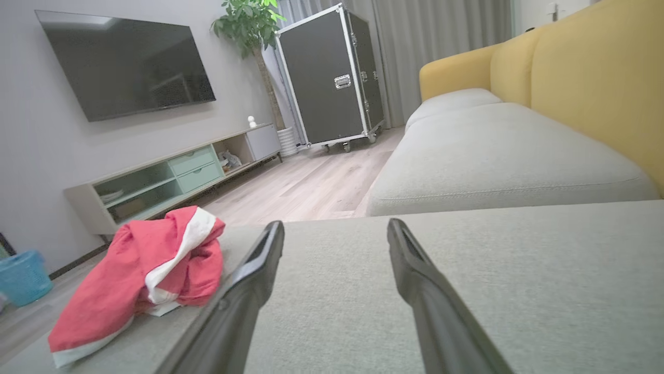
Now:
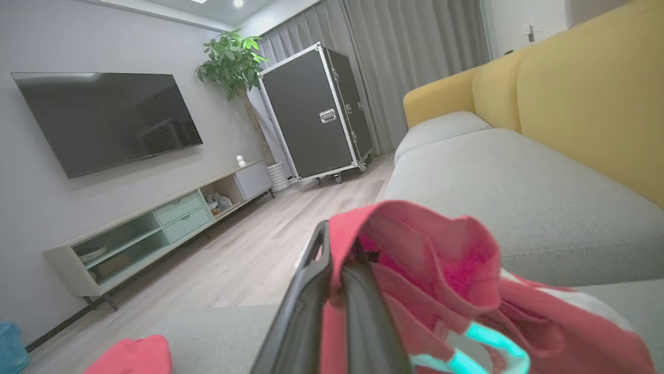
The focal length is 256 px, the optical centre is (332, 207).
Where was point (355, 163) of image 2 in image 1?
[365, 132]
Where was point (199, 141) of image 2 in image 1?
[212, 97]
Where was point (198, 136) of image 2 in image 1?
[211, 93]
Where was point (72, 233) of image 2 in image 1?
[92, 174]
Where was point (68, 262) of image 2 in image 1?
[89, 200]
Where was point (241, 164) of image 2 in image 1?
[252, 125]
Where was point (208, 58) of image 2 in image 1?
[225, 12]
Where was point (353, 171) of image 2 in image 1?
[362, 142]
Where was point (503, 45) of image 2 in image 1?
[527, 24]
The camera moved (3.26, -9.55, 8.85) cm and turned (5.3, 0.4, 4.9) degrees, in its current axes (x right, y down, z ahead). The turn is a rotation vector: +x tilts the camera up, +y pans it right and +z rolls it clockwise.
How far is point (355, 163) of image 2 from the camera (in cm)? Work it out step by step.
Same point in image 1: (365, 132)
Lens distortion: small
With the camera's turn undone = (365, 132) rotated by (-5.3, -0.4, -4.9) degrees = (357, 155)
Parallax in y = 155 - 163 = -8 px, too small to triangulate
Depth by eye: about 255.5 cm
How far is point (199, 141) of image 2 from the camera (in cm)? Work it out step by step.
Same point in image 1: (212, 97)
Lens distortion: small
With the camera's turn undone = (212, 97) rotated by (-5.3, -0.4, -4.9) degrees = (206, 134)
Parallax in x = 206 - 199 = 7 px, too small to triangulate
Depth by eye: about 260.1 cm
